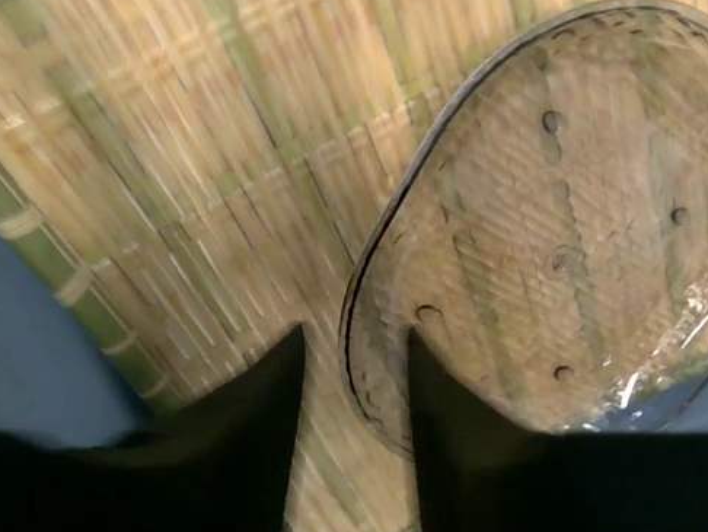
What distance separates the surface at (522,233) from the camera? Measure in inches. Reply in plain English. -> It's roughly 6.4 in from the lens.
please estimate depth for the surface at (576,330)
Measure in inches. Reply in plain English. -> 7.3 in from the camera.
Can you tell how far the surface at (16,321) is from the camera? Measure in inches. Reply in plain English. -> Estimated at 5.4 in.
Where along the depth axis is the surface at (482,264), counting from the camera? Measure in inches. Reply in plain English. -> I'd say 6.4 in.
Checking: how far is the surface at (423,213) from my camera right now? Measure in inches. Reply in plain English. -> That's 5.9 in.
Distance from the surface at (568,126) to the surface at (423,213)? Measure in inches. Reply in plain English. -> That's roughly 1.8 in.
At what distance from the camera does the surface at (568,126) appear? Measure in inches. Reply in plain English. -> Somewhere near 6.0 in.
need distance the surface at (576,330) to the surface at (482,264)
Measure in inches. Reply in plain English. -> Somewhere around 1.9 in.
